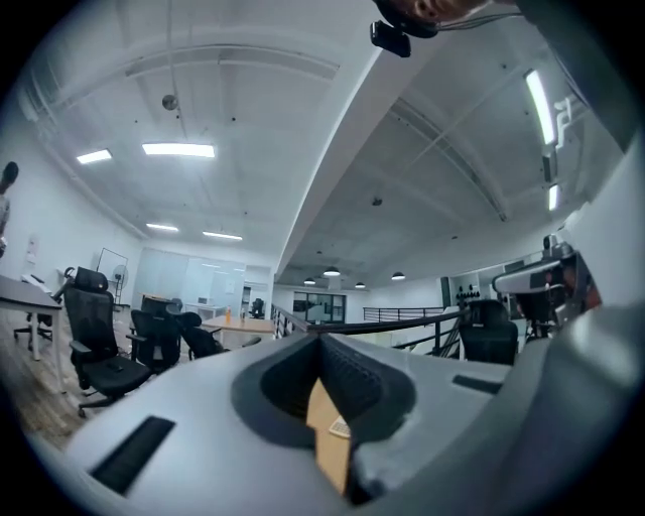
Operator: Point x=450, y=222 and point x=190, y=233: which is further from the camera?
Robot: Point x=190, y=233.
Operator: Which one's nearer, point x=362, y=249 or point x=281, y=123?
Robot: Point x=281, y=123.
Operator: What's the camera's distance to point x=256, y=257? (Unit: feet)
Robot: 17.4 feet.
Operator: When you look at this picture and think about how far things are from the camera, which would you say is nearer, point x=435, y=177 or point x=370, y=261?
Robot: Point x=435, y=177.
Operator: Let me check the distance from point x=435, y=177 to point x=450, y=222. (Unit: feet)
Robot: 7.2 feet.
